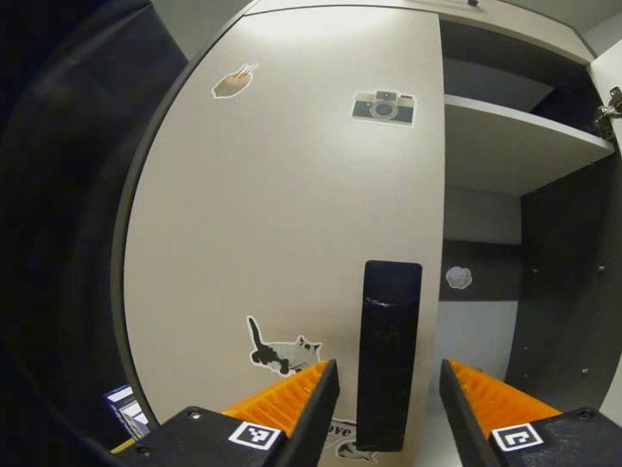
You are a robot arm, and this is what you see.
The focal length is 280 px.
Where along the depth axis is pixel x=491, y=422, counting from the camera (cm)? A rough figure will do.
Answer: About 6 cm.
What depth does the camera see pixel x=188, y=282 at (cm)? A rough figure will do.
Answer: Depth: 19 cm.
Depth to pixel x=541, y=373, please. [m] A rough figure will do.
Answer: 0.27 m, roughly.
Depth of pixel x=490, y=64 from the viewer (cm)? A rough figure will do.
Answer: About 26 cm.
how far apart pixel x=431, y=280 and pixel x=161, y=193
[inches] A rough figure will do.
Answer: Just about 9 in.
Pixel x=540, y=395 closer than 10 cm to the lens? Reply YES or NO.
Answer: NO
